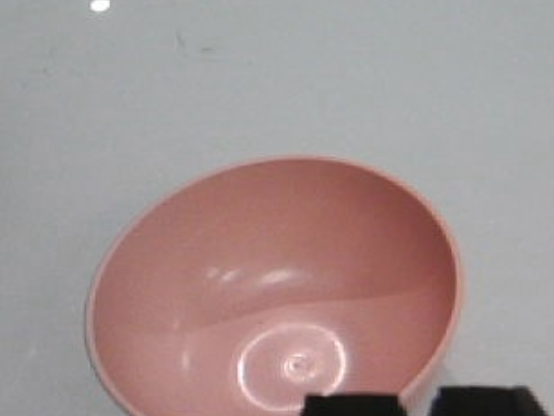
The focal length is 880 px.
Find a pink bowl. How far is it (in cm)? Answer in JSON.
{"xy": [281, 281], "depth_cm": 37.3}
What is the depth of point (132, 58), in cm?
51.9
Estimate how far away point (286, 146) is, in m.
0.46
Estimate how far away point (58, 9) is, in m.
0.56
